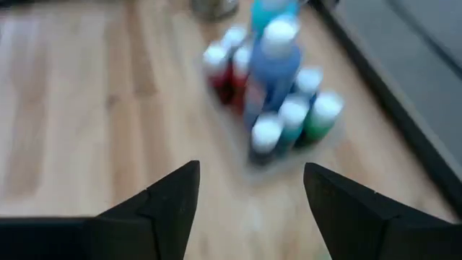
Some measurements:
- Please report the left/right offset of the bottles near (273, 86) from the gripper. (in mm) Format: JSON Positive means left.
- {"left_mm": -29}
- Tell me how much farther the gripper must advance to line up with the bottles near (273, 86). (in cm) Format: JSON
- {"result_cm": 13.0}
